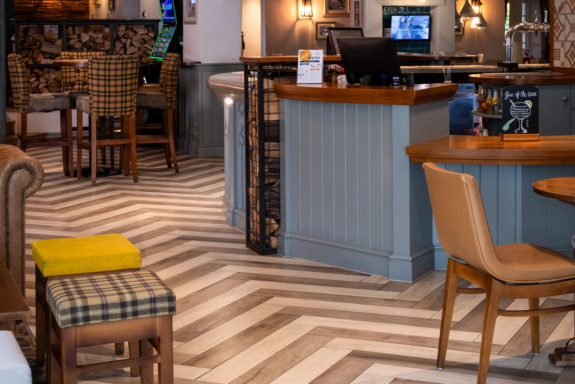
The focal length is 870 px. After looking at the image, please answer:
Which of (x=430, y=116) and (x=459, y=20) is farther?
(x=459, y=20)

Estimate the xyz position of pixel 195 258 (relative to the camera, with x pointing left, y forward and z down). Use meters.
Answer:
(0.62, 5.90, 0.45)

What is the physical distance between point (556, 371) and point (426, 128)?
194cm

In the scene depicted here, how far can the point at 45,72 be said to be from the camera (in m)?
12.5

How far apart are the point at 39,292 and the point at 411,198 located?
7.64 ft

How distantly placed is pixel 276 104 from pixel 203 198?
243 cm

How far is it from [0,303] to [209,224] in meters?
4.03

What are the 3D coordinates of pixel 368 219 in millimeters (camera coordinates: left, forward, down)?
(-499, 5376, 168)

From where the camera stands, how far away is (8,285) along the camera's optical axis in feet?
10.5

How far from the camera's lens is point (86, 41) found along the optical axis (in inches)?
493

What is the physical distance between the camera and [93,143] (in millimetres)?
8893

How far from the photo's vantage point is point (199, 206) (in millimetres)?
7743

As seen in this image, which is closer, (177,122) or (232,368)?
(232,368)

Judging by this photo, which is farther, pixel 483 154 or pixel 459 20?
pixel 459 20

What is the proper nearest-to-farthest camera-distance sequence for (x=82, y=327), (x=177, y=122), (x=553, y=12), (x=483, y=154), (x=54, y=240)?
(x=82, y=327), (x=54, y=240), (x=483, y=154), (x=553, y=12), (x=177, y=122)

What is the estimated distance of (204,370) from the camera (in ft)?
12.8

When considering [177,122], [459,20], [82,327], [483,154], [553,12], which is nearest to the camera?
[82,327]

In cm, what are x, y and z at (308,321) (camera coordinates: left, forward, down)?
(-11, 456, 67)

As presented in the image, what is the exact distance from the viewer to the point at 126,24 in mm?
12254

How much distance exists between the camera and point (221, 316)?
15.3 feet

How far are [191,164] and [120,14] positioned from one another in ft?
16.1

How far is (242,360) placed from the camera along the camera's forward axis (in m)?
4.02

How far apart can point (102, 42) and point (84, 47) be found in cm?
27
